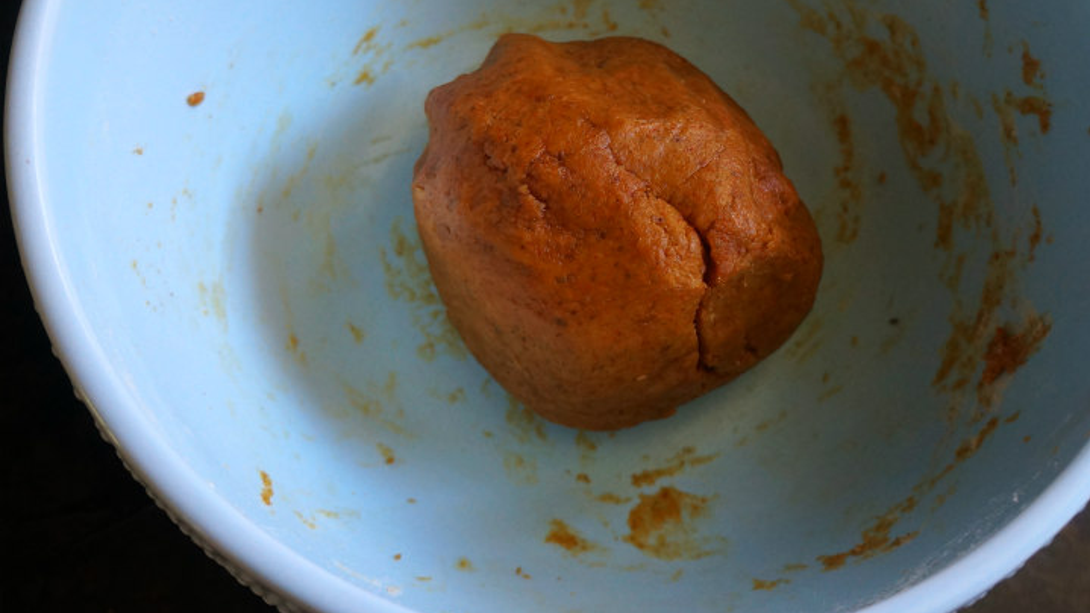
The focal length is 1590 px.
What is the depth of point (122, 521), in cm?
36.2
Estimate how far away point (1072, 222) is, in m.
0.34
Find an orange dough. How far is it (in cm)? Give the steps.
Pixel: (610, 229)
Opposite edges: (440, 87), (758, 360)
Size in the image = √((758 − 440)² + (360 − 87)²) = 419 px
Actual size ≈ 9.8 cm
Depth = focal length × actual size ÷ size in the image = 1590 × 9.8 ÷ 419 = 37.2 cm
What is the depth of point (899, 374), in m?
0.38
